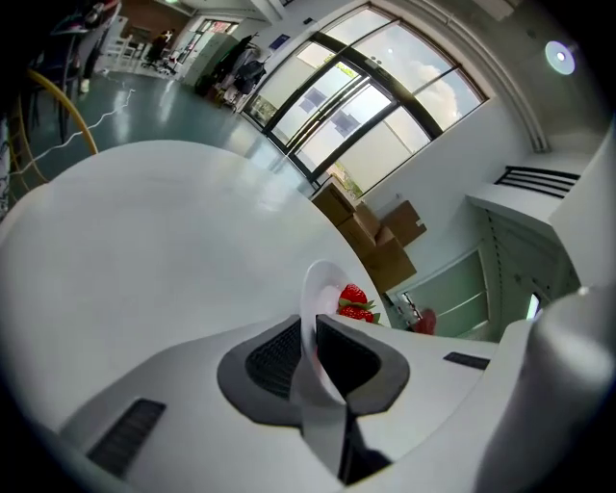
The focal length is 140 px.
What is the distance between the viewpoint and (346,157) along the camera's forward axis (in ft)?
8.119

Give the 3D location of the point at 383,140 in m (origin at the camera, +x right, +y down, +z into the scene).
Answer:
(1.359, -1.920, 2.152)

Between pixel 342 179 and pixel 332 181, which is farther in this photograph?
pixel 342 179

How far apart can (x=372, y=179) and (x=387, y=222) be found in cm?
92.7

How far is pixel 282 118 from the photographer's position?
2.428 m

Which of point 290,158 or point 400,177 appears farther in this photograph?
point 290,158

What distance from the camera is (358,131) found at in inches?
86.80

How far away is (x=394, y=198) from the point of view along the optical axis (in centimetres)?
226.8

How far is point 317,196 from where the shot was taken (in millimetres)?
1664

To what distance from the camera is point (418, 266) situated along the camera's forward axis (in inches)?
101.55

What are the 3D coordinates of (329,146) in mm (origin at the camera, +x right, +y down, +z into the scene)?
(394, -1900, 2492)

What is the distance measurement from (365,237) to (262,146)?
222.4 centimetres

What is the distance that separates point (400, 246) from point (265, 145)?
282.3cm

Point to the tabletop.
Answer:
(145, 242)

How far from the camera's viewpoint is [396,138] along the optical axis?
2.069 metres

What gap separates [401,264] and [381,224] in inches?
31.43

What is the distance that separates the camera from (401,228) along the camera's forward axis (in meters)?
2.181

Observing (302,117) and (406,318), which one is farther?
(406,318)
